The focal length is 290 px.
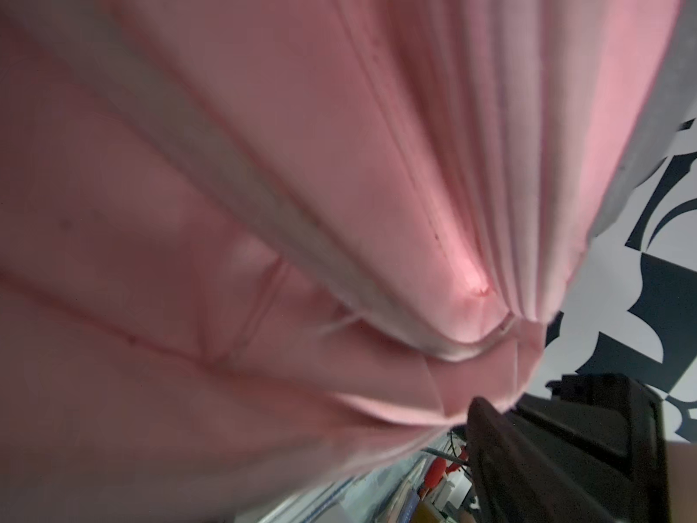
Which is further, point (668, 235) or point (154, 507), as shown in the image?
point (668, 235)

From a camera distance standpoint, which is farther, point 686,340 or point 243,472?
point 686,340

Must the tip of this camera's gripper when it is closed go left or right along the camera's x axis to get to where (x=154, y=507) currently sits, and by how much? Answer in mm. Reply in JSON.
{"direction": "left", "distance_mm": 39}

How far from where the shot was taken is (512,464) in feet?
0.233

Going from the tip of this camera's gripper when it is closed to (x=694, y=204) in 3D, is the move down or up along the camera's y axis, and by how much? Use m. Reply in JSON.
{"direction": "up", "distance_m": 0.140}

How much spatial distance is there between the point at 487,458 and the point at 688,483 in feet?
0.439

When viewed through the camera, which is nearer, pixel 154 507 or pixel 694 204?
pixel 154 507

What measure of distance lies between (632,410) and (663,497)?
1.35 inches

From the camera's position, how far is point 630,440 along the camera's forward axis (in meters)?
0.144

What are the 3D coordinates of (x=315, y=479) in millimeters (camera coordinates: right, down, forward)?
(-9, 53, 78)

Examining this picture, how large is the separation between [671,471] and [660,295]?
0.579m

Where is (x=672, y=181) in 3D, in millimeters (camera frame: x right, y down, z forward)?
(587, -135, 512)

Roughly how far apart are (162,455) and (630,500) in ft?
0.615

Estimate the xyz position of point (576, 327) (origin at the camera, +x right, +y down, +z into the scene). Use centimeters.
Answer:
(48.6, 13.2, 61.7)

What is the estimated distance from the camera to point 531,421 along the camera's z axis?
5.76 inches

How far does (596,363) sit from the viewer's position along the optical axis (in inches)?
23.60

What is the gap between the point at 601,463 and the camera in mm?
137

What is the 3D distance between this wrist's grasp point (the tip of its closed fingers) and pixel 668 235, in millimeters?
727

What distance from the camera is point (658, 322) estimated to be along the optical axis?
535 mm

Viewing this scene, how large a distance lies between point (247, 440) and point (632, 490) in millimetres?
174

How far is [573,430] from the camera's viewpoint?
145 millimetres

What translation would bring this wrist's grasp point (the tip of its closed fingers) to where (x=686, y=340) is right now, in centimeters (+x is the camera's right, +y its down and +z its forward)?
(60.1, 8.4, 41.7)

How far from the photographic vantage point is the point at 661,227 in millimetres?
525

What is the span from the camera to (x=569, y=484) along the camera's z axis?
0.207ft

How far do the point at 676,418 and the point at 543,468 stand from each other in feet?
2.462
